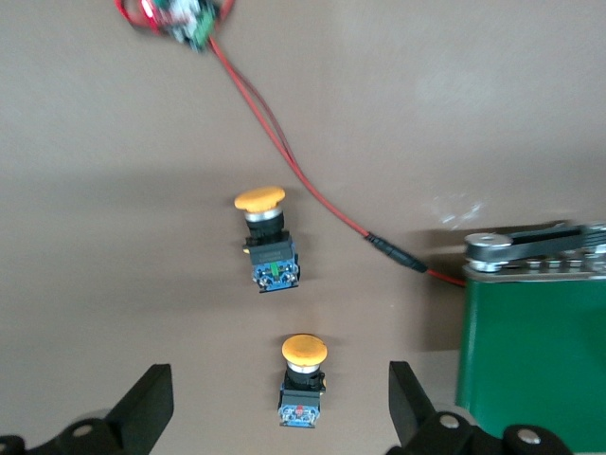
Need depth of the spot at pixel [277, 207] from the camera. Measure in cm.
28.0
Can you see whether the spot at pixel [535, 46] or the spot at pixel [80, 282] is farther from the camera?
spot at pixel [80, 282]
Compute the norm of the vector from the spot at pixel [70, 248] to the spot at pixel [80, 282]. Measure in cm.
3.1
Distance from camera to the spot at pixel [130, 324]: does it exceed 70 cm? True or false?
False.
Can you tell if the spot at pixel [304, 54] is more than 50 cm away from the camera? True or false?
False.
What's the distance to the spot at pixel [169, 96] from the camera position (cm)?
27.7
Depth of the spot at pixel [70, 248] from the viewer (cm)?
30.8
Could you work out the distance between the spot at pixel [130, 324] and the spot at pixel [535, 46] (cm)?
40.1
